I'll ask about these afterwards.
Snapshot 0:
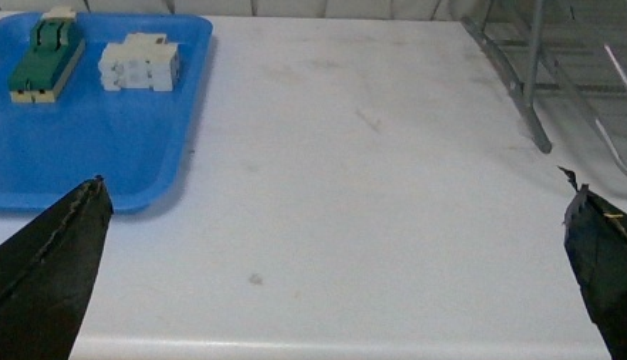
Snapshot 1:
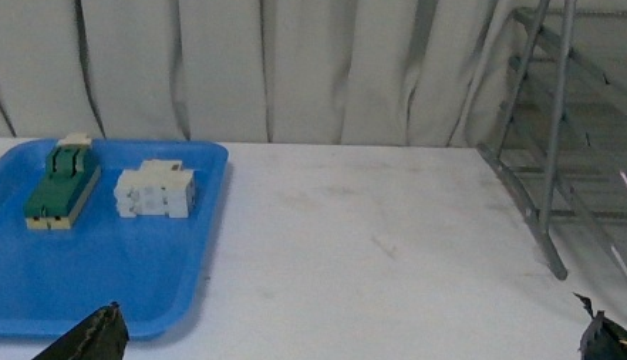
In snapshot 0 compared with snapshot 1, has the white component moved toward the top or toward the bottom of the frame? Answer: toward the top
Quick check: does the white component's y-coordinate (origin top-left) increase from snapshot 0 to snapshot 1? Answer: yes
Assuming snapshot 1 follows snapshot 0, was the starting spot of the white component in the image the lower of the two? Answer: no
